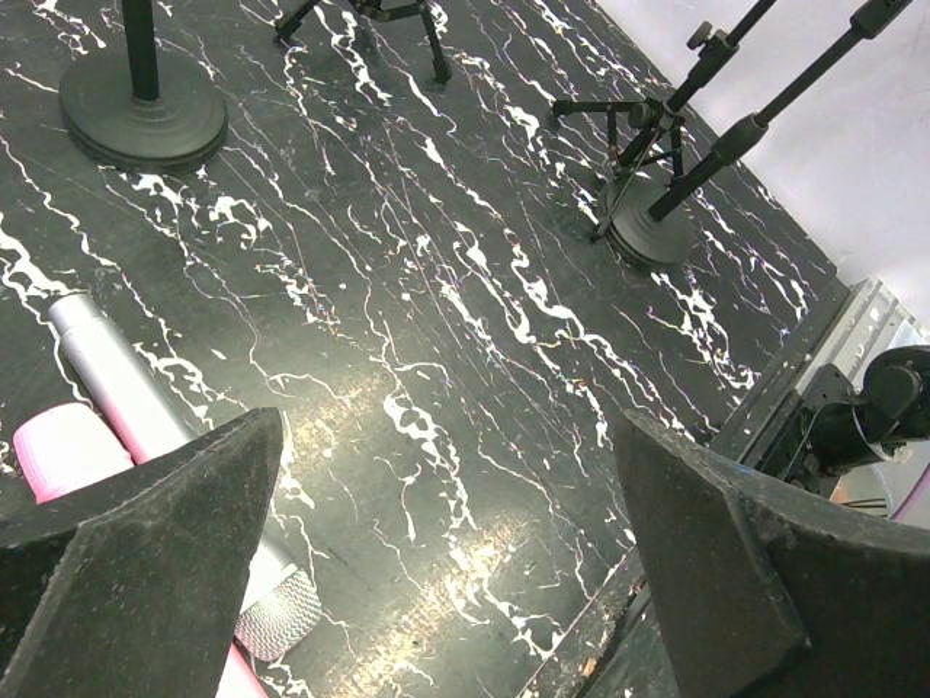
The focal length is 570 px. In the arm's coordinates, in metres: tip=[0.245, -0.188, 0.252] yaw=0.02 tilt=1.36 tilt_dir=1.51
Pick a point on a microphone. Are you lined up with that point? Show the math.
Microphone: at (282, 611)
Where the gripper would land, going straight down: (304, 546)
Error right in the image ≈ -0.013 m
Error up in the image ≈ -0.039 m
Image right, in the arm's axes = (cos(yaw), sin(yaw)) = (cos(0.02), sin(0.02)) = (1.000, 0.020)
Image up, in the arm's axes = (-sin(yaw), cos(yaw)) = (-0.020, 1.000)
Move = error right * image right + error up * image up = -0.013 * (1.000, 0.020) + (-0.039) * (-0.020, 1.000) = (-0.012, -0.039) m
Target = tip + move = (0.245, -0.188) + (-0.012, -0.039) = (0.233, -0.227) m
Distance to move = sqrt((-0.012)^2 + (-0.039)^2) = 0.041 m
Lined up (within 0.02 m)? 0.041 >= 0.02, so no
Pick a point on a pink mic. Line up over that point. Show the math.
Pink mic: at (66, 447)
Where the gripper would land, going straight down: (304, 546)
Error right in the image ≈ -0.129 m
Error up in the image ≈ 0.034 m
Image right, in the arm's axes = (cos(yaw), sin(yaw)) = (cos(0.02), sin(0.02)) = (1.000, 0.020)
Image up, in the arm's axes = (-sin(yaw), cos(yaw)) = (-0.020, 1.000)
Move = error right * image right + error up * image up = -0.129 * (1.000, 0.020) + 0.034 * (-0.020, 1.000) = (-0.130, 0.031) m
Target = tip + move = (0.245, -0.188) + (-0.130, 0.031) = (0.115, -0.157) m
Distance to move = sqrt((-0.130)^2 + 0.031^2) = 0.134 m
Lined up before the move (within 0.02 m)? 0.134 >= 0.02, so no
